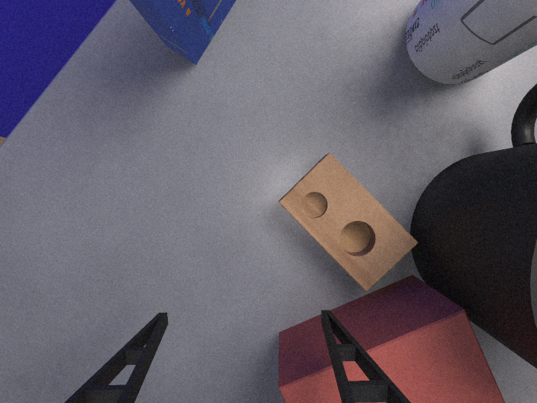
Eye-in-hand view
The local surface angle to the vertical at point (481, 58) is 0°.
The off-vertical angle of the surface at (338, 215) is 90°.
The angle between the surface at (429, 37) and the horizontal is 90°.
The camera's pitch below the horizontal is 87°.
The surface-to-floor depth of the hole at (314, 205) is 5 mm.
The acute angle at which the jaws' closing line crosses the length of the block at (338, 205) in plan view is 46°.
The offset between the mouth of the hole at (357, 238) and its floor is 13 mm.
